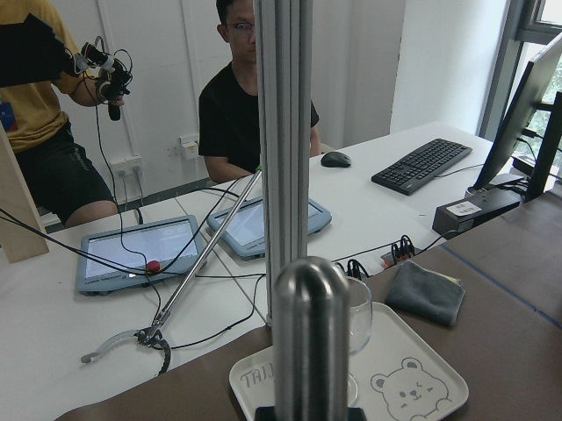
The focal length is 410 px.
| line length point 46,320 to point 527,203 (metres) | 1.172 |
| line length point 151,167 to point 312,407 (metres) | 2.616 |
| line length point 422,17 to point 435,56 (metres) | 0.282 |
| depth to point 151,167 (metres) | 2.572 |
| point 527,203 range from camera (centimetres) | 103.4 |
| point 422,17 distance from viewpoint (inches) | 87.8 |
